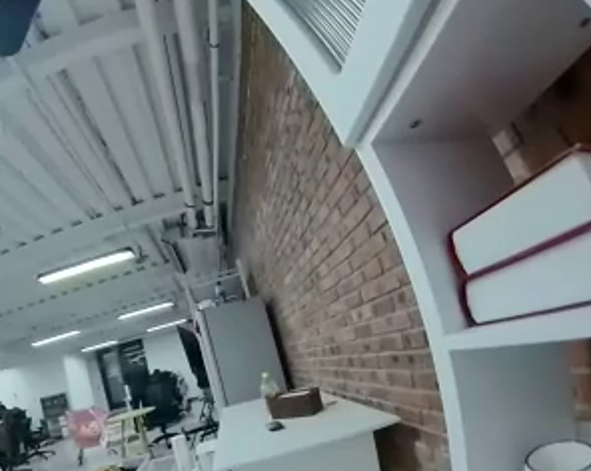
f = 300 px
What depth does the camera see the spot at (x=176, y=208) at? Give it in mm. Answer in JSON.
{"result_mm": 3056}
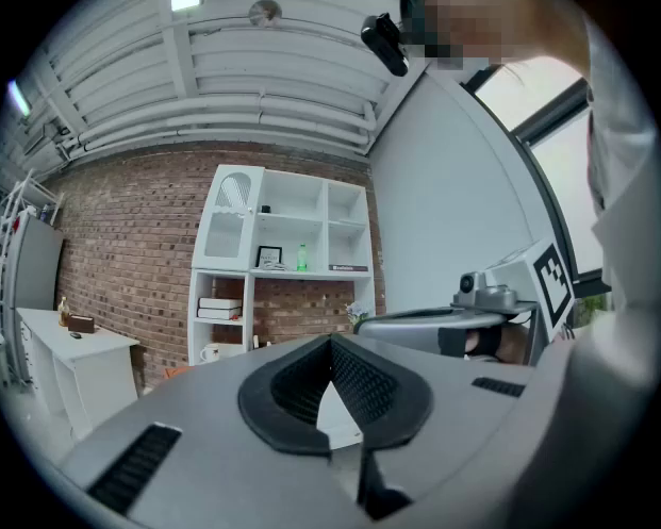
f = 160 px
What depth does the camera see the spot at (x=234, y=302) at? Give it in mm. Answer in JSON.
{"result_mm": 801}
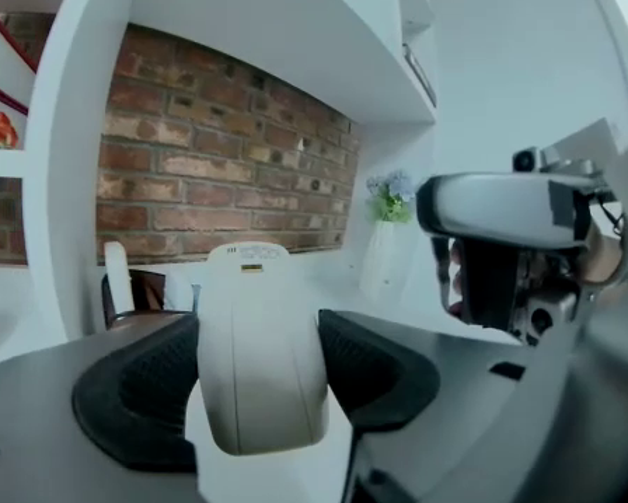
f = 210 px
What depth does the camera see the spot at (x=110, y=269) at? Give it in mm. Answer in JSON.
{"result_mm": 130}
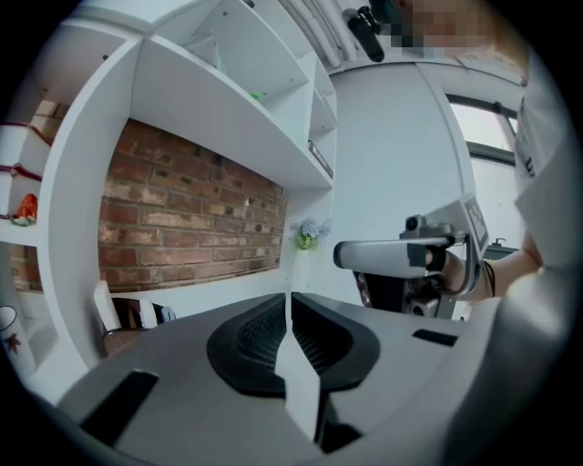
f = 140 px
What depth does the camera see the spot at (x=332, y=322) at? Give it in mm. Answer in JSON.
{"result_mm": 60}
